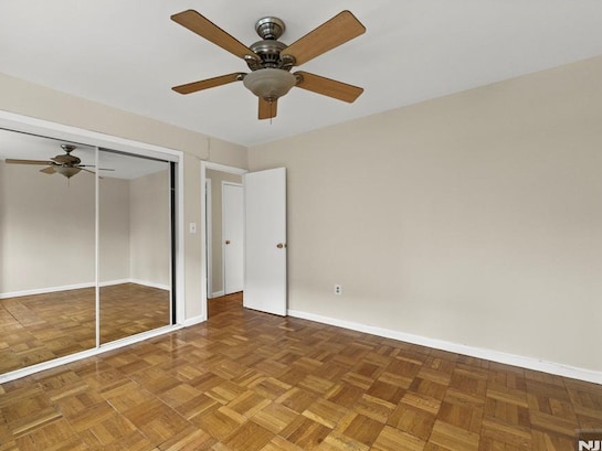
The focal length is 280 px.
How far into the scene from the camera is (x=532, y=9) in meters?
1.66

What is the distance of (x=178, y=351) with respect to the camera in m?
2.67

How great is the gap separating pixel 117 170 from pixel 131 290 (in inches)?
52.3

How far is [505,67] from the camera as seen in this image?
228 cm

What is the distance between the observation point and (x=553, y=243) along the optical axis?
7.53 feet

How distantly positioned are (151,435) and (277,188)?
286 centimetres

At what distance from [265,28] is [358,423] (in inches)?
95.5

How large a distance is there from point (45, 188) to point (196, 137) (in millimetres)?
1608

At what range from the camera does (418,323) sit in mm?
2858

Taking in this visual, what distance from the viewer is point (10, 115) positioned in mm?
2123

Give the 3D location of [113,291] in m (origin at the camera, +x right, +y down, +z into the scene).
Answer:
(-1.97, 0.69, 2.86)

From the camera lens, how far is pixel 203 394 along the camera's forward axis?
77.2 inches

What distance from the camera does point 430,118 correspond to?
2.81 m

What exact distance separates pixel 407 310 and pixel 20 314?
378cm

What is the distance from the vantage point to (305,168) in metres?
3.68

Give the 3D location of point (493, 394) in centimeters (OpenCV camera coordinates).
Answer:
(135, 119, 202)

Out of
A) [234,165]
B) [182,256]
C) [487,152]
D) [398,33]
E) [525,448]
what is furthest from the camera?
[234,165]

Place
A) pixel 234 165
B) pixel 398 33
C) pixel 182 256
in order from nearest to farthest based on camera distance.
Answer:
pixel 398 33 < pixel 182 256 < pixel 234 165

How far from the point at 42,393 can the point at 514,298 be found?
12.2 ft

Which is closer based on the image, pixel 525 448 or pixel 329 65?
pixel 525 448

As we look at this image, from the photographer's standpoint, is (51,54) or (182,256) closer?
(51,54)

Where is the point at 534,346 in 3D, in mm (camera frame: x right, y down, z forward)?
(1902, 996, 2362)

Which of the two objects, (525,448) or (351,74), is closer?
(525,448)
